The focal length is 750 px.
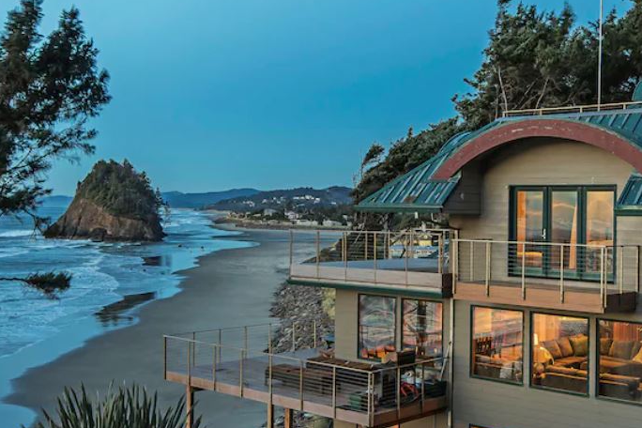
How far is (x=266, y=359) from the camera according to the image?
16315 millimetres

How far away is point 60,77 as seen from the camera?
2567 centimetres

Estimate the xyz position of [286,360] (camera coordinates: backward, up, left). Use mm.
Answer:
(-15663, -3052, 690)

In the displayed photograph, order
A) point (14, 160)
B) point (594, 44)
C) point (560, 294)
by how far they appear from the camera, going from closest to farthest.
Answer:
point (560, 294) < point (14, 160) < point (594, 44)

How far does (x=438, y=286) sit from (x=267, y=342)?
866 inches

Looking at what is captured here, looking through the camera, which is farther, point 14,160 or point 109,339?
point 109,339

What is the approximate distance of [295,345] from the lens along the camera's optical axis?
31.4 meters

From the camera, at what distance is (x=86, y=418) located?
7838 millimetres

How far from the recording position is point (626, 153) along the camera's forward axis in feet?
39.2

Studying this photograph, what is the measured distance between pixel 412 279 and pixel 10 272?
58.1m

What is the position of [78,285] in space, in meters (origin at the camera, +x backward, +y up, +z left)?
(-57.51, -5.35, 17.73)

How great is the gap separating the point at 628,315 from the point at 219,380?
26.9ft

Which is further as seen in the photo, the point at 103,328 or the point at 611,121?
the point at 103,328

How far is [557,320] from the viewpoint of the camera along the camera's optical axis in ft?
43.4

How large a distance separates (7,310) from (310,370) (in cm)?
3500

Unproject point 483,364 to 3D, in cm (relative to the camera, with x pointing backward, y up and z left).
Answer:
(-1417, -290, -314)

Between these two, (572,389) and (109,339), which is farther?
(109,339)

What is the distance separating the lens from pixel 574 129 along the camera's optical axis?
40.6 feet

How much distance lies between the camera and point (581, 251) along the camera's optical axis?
42.7 feet

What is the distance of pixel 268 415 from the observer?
15553 millimetres

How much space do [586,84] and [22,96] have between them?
21492 millimetres

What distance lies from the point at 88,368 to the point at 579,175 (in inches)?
884

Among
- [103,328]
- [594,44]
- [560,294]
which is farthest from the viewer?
[103,328]
